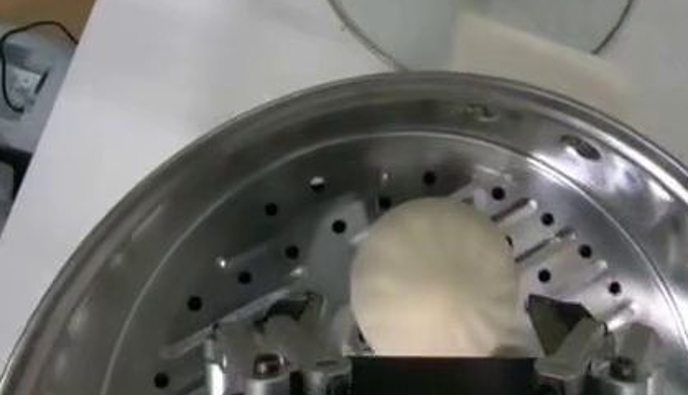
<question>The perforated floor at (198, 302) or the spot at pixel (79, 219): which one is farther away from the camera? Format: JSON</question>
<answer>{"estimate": "spot at pixel (79, 219)"}</answer>
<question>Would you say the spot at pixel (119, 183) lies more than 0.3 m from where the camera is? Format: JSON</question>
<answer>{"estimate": true}</answer>
